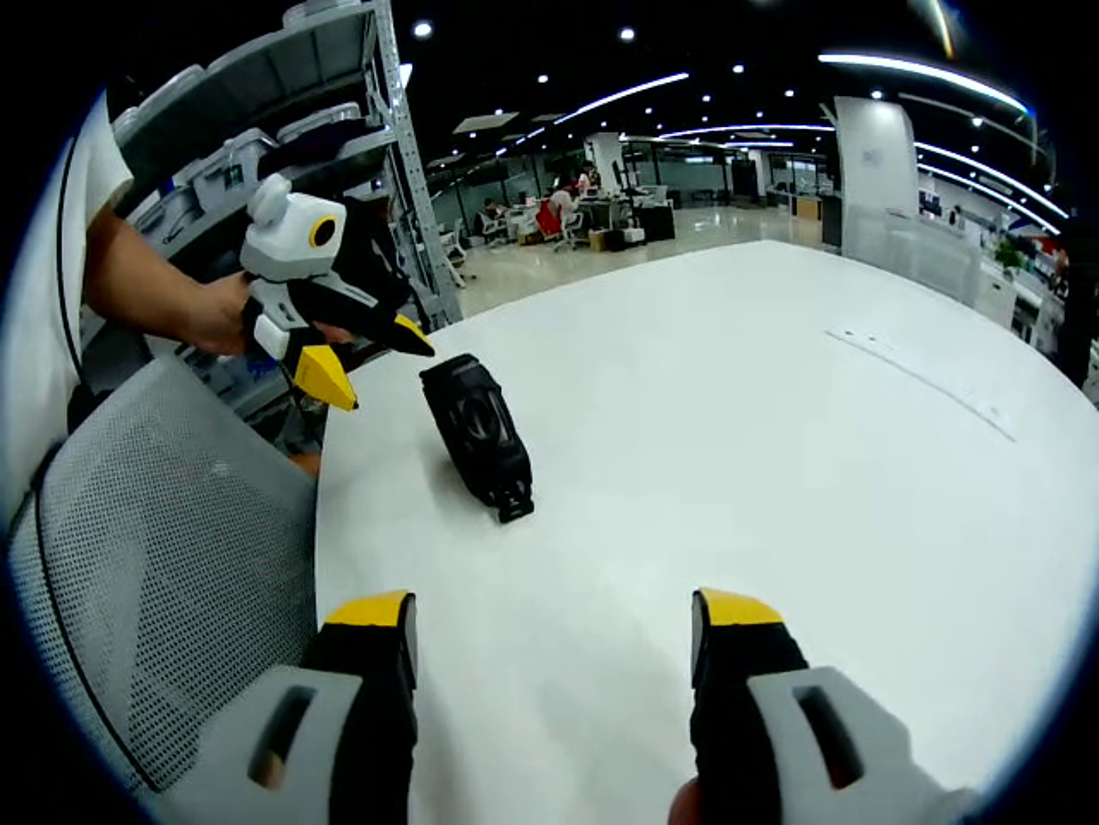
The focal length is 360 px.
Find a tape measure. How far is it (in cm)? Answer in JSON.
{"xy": [479, 432], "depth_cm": 21.1}
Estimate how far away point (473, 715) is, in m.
0.13
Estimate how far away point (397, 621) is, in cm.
8.3
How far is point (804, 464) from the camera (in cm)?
20.6
